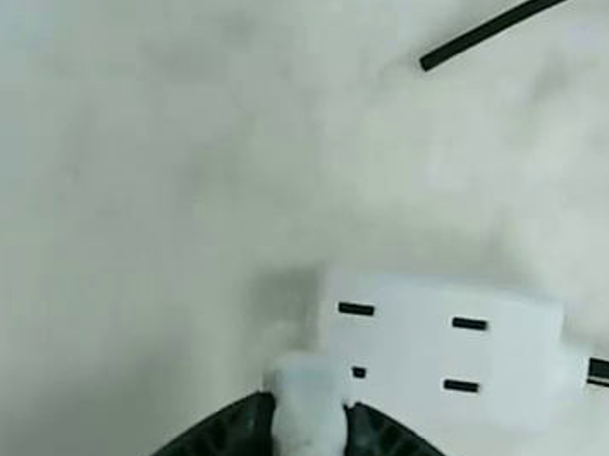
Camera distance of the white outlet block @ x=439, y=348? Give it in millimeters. 160mm
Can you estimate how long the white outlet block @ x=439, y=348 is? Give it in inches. 2.3in
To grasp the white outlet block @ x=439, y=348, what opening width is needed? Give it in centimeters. 3.2cm
